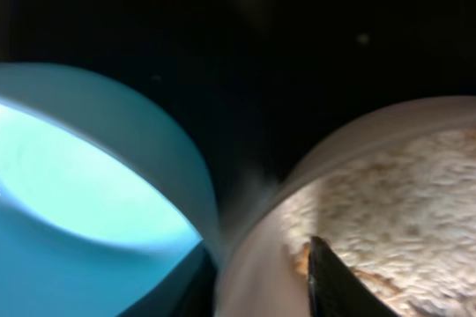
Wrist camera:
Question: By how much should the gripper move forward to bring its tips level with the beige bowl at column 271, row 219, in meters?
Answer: 0.011 m

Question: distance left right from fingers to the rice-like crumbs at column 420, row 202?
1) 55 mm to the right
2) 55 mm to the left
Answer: 1

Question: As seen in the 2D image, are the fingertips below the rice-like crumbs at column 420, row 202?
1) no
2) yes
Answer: 2

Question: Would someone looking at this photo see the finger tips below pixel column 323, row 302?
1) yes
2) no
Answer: 2

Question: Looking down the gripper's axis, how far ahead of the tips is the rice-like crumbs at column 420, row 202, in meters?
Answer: 0.010 m

